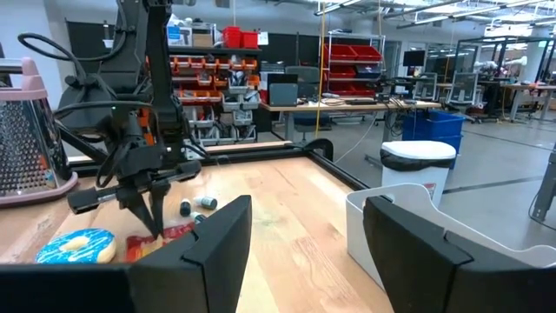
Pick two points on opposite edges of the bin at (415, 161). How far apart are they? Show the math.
True size ~ 42.2 cm
Edges: (381, 153), (446, 176)
Size in the image = sqrt((446 - 381)**2 + (176 - 153)**2) = 69 px
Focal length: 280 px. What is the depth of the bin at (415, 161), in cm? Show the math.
Distance = focal length * true size / size in the image = 280 * 42.2 / 69 = 171.2 cm
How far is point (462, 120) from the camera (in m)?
2.754
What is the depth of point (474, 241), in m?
0.344
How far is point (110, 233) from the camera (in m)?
0.380
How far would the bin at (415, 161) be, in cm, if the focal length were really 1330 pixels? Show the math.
Distance = focal length * true size / size in the image = 1330 * 42.2 / 69 = 813.4 cm
